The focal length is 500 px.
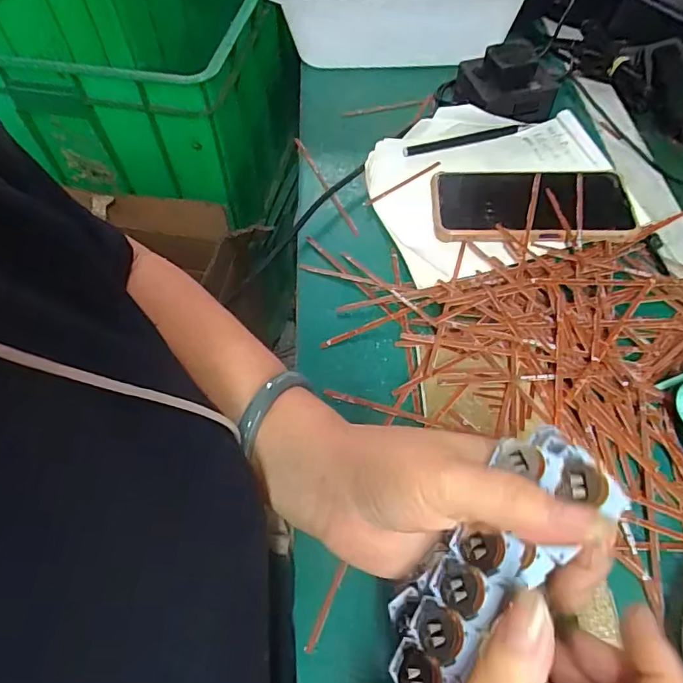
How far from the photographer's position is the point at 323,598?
0.942 feet

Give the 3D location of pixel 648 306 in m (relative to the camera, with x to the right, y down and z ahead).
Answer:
(0.237, -0.027, 0.390)

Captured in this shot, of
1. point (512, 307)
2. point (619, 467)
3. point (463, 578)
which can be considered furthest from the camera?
point (512, 307)

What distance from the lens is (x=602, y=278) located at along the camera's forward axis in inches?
15.27

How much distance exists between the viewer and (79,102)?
2.301 feet

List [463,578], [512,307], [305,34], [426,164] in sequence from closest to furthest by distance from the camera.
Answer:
[463,578] → [512,307] → [426,164] → [305,34]

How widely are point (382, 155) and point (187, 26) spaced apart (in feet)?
3.189

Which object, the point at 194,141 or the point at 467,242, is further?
the point at 194,141

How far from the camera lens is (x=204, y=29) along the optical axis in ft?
3.729

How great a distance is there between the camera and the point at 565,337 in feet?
1.166

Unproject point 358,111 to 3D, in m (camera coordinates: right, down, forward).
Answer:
(0.018, -0.249, 0.547)

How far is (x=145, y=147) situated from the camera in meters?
0.742

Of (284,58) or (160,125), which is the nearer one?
(160,125)

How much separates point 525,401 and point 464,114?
0.291 meters

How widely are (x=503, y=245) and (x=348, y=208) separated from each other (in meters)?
0.142

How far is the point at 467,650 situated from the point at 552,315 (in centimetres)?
24.7

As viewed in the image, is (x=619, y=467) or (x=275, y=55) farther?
(x=275, y=55)

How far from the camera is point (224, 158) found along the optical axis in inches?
29.25

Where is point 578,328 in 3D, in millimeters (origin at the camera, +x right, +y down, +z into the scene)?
(168, -9, 360)

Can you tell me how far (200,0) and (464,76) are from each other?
2.867ft

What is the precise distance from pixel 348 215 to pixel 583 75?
33.4cm

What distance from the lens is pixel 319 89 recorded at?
0.588 m

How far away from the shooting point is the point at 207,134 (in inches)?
27.70
